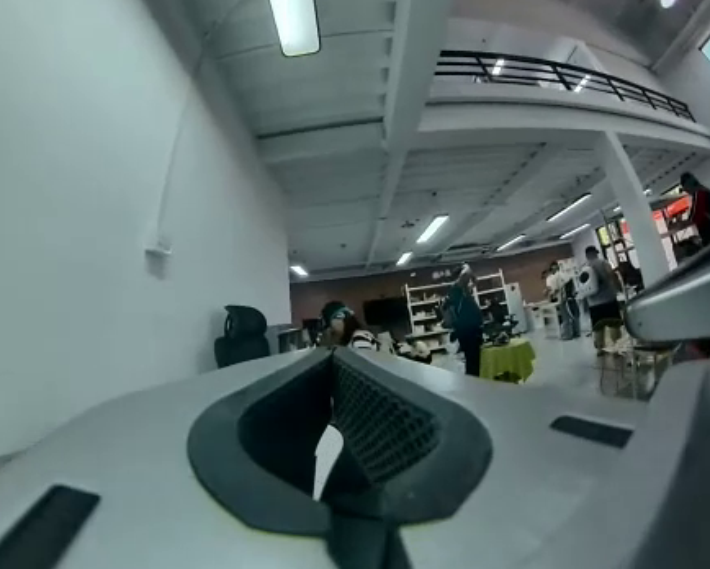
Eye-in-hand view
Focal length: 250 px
### Tell me by how much the point at (409, 170) is farther from the camera than the point at (264, 48).
A: 5.75m
B: 10.88m
C: 3.04m
D: 1.60m
D

### Estimate depth: the point at (200, 95).
A: 1.70m
B: 0.82m
B

### So how far is the point at (239, 255) from the point at (138, 110)?
A: 0.60m
B: 0.93m
B

### Please determine whether the point at (550, 252) is closer to the camera than the point at (239, 255).
A: No
B: Yes
A

### Between the point at (138, 110) and the point at (324, 198), which is further from where the shot was taken?
A: the point at (324, 198)
B: the point at (138, 110)
A

### Now find how far the point at (550, 252) is from the point at (264, 48).
A: 3.83m
B: 10.21m
C: 2.34m
D: 6.25m
D

### I want to know how far the point at (200, 95) is from the point at (324, 198).
A: 2.14m
B: 1.02m
A

